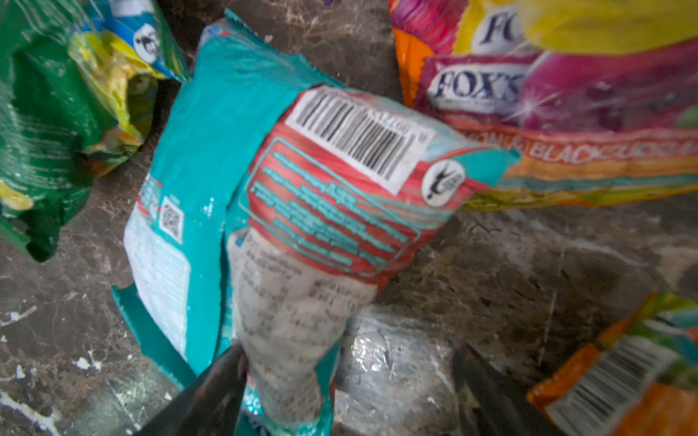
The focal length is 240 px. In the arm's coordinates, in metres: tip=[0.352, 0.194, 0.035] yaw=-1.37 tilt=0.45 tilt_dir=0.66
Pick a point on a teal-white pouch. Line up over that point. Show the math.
Teal-white pouch: at (226, 158)
Going straight down, the gripper lands at: (359, 324)
Offset right in the picture ≈ -0.032 m
Offset up in the picture ≈ 0.068 m
Picture right, in the arm's axes = (cos(yaw), sin(yaw)) = (cos(-1.37), sin(-1.37)) = (0.199, -0.980)
Picture up, in the arm's axes = (-sin(yaw), cos(yaw)) = (0.980, 0.199)
Move = offset right × picture right + offset up × picture up = -0.032 × (0.199, -0.980) + 0.068 × (0.980, 0.199) = (0.060, 0.045) m
Goal = tip + move = (0.352, 0.194) + (0.060, 0.045) = (0.412, 0.239) m
Length of the move = √(0.060² + 0.045²) = 0.075 m
Lined up already (within 0.02 m)? 0.075 ≥ 0.02, so no
